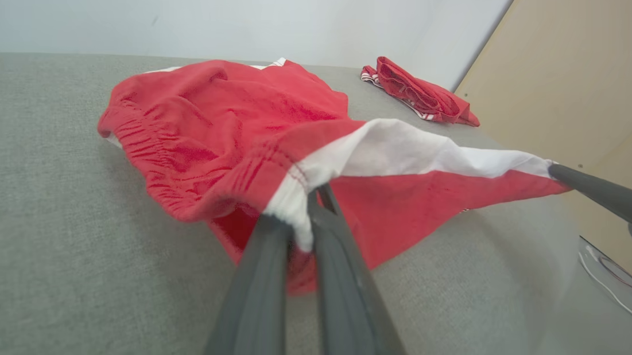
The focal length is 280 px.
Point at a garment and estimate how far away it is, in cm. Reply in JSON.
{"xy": [435, 104], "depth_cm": 42.3}
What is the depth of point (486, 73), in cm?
113.0
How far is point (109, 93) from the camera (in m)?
0.241
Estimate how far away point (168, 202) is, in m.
0.136
